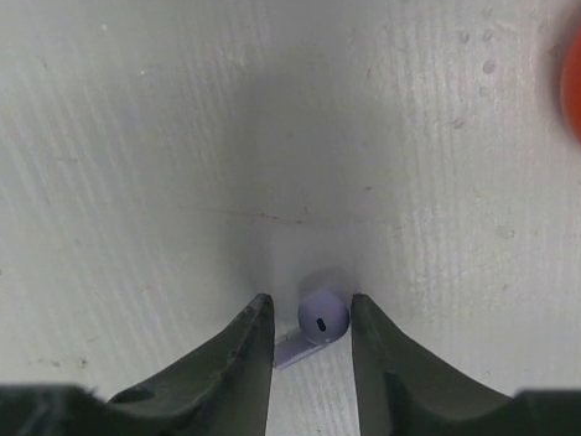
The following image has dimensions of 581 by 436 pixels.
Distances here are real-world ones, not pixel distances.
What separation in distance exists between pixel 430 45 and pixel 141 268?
4.08 inches

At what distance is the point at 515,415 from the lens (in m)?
0.04

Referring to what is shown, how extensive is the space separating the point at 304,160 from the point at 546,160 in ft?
0.22

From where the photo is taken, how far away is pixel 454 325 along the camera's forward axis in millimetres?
150

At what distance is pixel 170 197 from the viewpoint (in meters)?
0.14

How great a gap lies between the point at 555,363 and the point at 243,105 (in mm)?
129

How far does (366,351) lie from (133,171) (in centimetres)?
8.2

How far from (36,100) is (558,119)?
140 millimetres

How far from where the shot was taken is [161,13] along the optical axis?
0.12 meters

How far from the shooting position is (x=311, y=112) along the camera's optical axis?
13.0cm

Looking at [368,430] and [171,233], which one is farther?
[171,233]

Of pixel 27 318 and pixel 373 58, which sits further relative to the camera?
pixel 27 318

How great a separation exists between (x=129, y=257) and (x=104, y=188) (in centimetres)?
2.2

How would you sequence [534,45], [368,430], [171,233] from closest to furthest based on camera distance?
[368,430] → [534,45] → [171,233]

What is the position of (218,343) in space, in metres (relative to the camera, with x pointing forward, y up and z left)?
(0.101, -0.026, 0.015)

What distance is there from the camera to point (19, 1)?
12.6 centimetres

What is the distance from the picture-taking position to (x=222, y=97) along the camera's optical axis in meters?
0.13

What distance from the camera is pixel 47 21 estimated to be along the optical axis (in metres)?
0.13

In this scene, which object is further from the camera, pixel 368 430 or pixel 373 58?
pixel 373 58

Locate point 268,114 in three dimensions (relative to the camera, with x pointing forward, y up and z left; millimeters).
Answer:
(131, 27, 6)

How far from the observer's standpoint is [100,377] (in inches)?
6.48

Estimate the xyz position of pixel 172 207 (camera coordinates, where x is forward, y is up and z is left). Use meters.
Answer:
(0.142, 0.003, 0.034)

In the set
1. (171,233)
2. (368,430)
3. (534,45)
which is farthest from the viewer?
(171,233)
